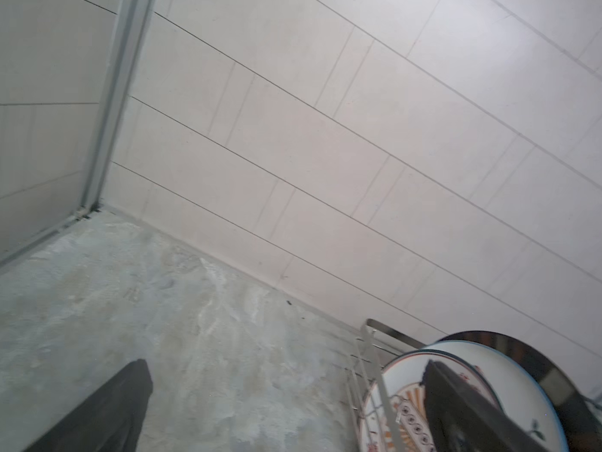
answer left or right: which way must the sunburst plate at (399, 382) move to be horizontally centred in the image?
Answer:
left
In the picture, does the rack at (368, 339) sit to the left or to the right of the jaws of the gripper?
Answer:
right
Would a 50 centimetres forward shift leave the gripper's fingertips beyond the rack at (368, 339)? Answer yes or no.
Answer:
yes
